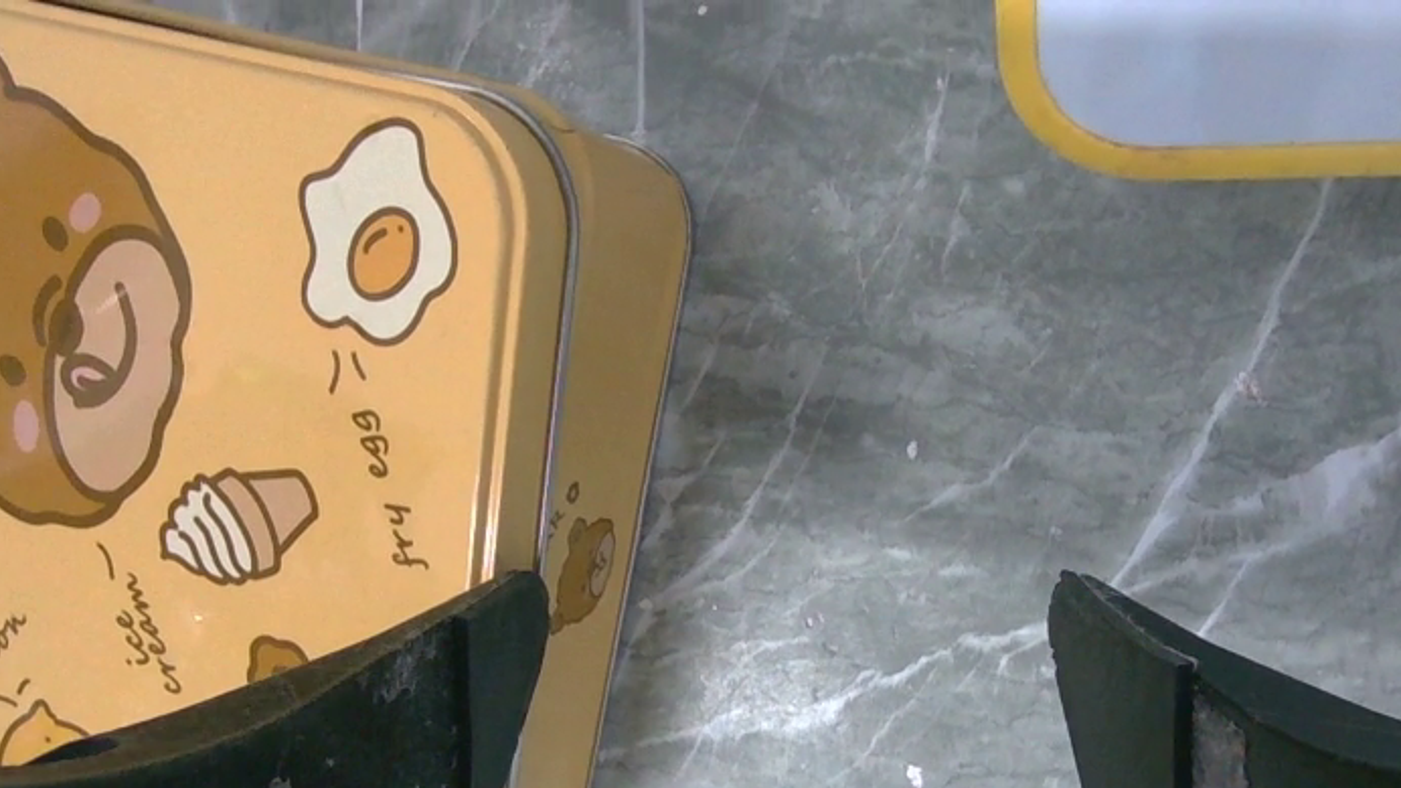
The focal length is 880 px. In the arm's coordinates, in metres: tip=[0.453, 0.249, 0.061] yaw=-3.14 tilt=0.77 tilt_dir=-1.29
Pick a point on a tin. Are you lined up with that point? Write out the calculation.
Tin: at (322, 274)
Where the gripper would land if it went straight down: (862, 537)
Gap right in the image ≈ -0.072 m
Gap up in the image ≈ 0.052 m
Image right, in the arm's axes = (cos(yaw), sin(yaw)) = (cos(-3.14), sin(-3.14)) = (-1.000, -0.002)
Image up, in the arm's axes = (-sin(yaw), cos(yaw)) = (0.002, -1.000)
Move = gap right × image right + gap up × image up = -0.072 × (-1.000, -0.002) + 0.052 × (0.002, -1.000) = (0.072, -0.052) m
New position = tip + move = (0.453, 0.249) + (0.072, -0.052) = (0.525, 0.197) m
Length of the move = √(0.072² + (-0.052)²) = 0.089 m
Lined up (within 0.02 m)? 0.089 ≥ 0.02, so no
